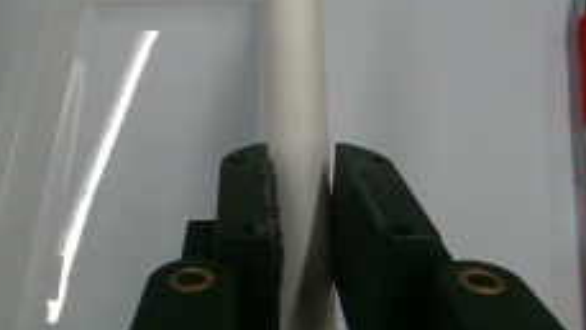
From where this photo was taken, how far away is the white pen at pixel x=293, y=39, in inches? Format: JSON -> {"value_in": 4.1}
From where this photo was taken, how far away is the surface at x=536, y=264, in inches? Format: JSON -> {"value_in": 6.2}
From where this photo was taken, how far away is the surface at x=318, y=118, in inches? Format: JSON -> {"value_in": 3.9}
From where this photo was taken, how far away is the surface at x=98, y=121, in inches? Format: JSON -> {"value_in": 7.0}
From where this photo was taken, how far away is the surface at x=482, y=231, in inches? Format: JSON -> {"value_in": 6.4}
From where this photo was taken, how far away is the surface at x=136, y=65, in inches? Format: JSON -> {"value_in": 7.3}
